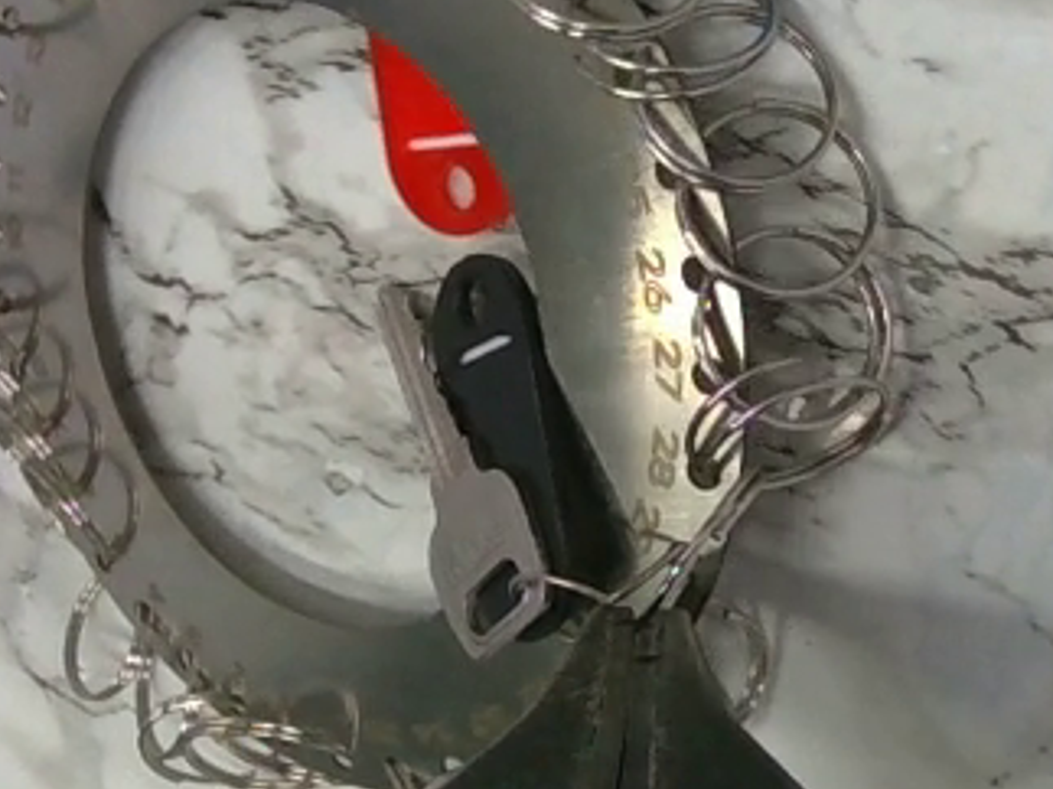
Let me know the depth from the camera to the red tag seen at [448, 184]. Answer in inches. The red tag seen at [448, 184] sits about 6.5in away.
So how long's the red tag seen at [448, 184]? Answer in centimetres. 2.7cm or so.
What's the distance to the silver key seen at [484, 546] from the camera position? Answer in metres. Maybe 0.167m.
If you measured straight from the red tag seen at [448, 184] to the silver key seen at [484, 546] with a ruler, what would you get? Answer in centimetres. Roughly 4.7cm in a straight line.
